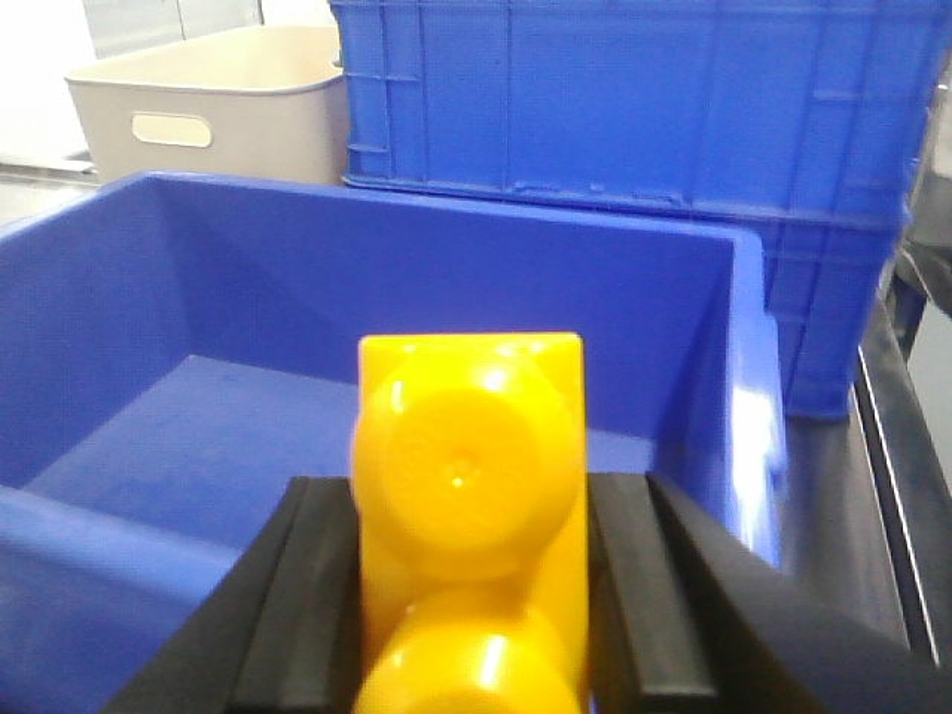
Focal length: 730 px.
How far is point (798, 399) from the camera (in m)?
0.590
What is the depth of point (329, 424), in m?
0.580
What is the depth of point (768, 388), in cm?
32.4
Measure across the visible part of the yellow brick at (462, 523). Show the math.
Actual size ≈ 2.9 cm
Edge pixels: (359, 524), (587, 522)
Apparent size = √((587 − 359)² + (524 − 522)²) = 228 px
